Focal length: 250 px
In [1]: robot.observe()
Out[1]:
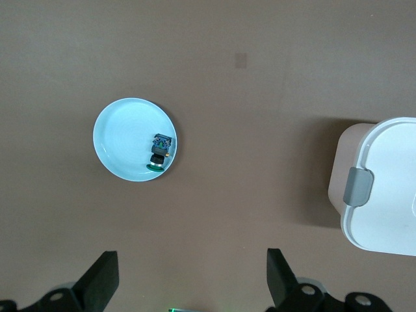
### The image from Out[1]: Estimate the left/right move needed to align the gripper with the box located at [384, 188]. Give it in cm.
29.1 cm to the right

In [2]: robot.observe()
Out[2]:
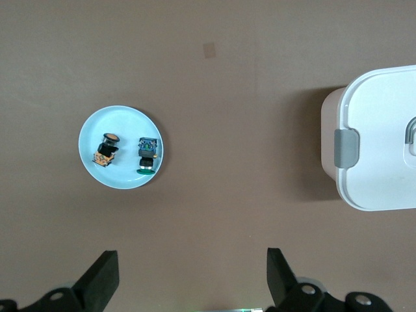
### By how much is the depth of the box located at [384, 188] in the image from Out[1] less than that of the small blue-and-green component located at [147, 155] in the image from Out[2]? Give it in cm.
13.5 cm

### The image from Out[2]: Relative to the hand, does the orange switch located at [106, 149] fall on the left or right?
Left

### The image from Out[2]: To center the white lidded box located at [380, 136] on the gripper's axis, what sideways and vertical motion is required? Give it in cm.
28.0 cm to the right and 7.6 cm up

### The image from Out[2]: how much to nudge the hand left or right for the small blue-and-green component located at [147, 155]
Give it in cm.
12.2 cm to the left

